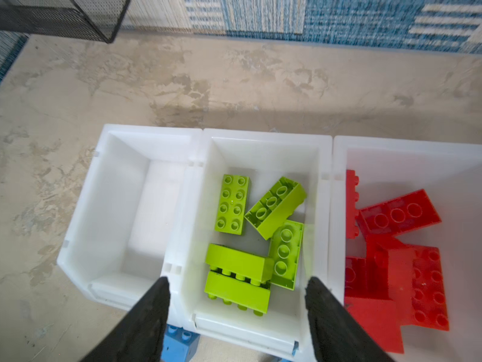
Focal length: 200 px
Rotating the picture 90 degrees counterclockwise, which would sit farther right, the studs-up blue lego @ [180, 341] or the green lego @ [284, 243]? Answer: the studs-up blue lego
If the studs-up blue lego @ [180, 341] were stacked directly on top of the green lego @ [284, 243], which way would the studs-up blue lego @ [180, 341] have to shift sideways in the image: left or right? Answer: right
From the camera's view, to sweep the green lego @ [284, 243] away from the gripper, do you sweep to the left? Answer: no
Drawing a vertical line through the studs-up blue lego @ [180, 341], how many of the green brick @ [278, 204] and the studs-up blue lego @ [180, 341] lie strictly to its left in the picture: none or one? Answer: none
